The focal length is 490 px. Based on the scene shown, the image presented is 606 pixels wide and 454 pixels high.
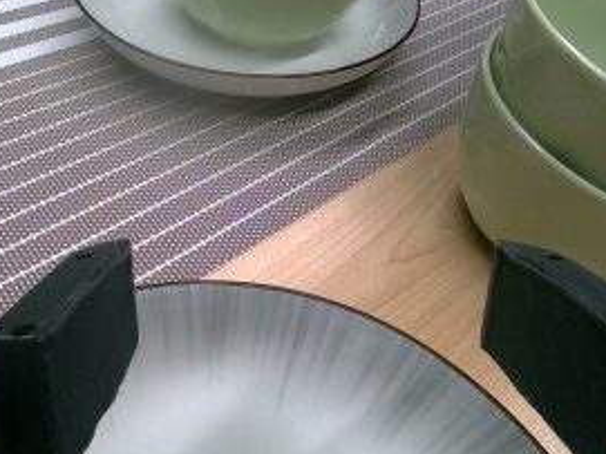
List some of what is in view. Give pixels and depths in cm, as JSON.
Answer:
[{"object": "grey plate", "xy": [294, 410], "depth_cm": 13.4}]

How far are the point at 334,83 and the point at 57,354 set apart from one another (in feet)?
0.598

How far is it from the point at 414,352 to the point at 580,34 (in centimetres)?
15.9

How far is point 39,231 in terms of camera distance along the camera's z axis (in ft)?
0.562

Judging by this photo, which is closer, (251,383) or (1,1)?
(251,383)

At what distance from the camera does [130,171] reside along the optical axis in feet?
0.647

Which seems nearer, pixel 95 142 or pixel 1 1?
pixel 95 142

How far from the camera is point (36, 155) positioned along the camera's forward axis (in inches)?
7.61

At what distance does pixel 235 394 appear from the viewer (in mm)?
134

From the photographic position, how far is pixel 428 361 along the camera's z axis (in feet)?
0.413

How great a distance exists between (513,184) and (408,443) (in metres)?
0.089

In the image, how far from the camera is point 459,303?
18.8 centimetres

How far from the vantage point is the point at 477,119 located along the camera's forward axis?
0.175 meters

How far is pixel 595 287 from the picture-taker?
3.11 inches

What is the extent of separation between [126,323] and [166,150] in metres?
0.132

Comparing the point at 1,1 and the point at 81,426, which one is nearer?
the point at 81,426

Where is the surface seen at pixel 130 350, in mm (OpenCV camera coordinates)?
(-34, 24, 92)

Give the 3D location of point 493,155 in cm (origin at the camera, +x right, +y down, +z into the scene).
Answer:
(6.3, -2.4, 16.8)
